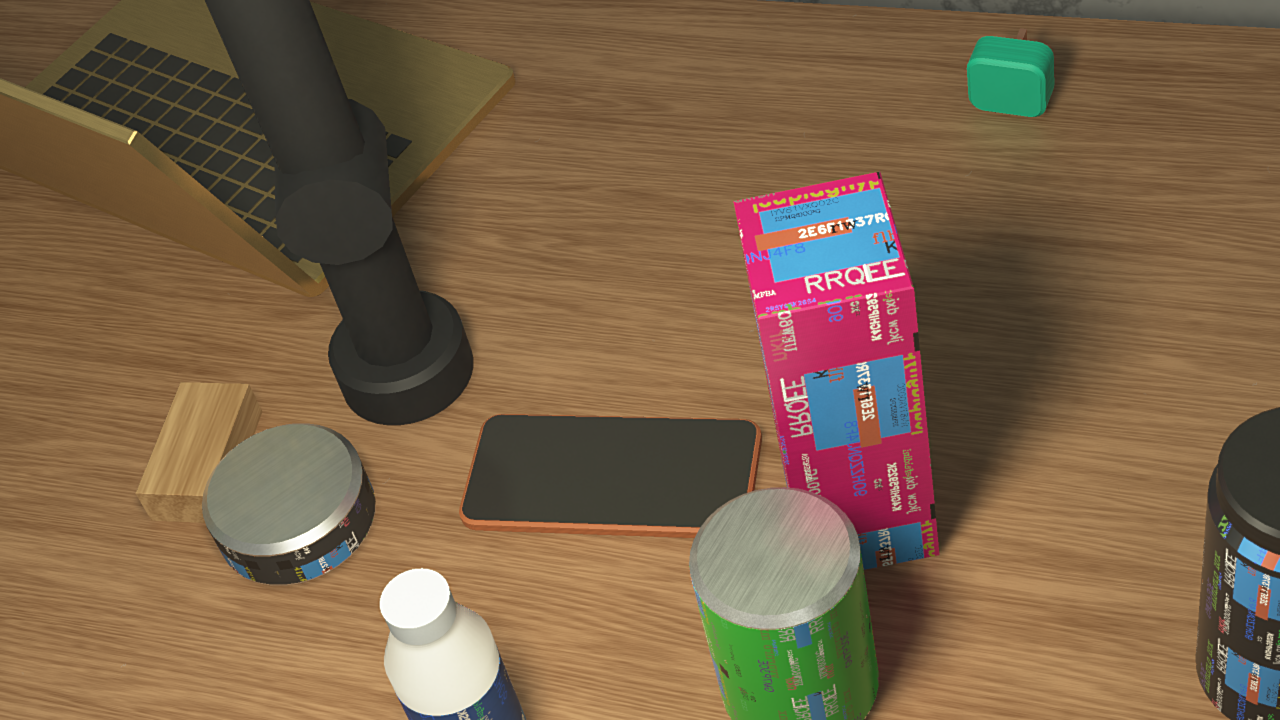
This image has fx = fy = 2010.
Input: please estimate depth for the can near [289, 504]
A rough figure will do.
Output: 1023 millimetres.
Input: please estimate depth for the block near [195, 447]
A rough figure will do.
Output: 1073 millimetres.
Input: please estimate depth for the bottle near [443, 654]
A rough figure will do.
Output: 853 millimetres.
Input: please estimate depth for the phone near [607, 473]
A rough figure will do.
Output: 1036 millimetres.
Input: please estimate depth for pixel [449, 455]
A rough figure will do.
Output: 1072 millimetres.
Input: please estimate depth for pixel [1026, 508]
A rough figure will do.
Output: 988 millimetres.
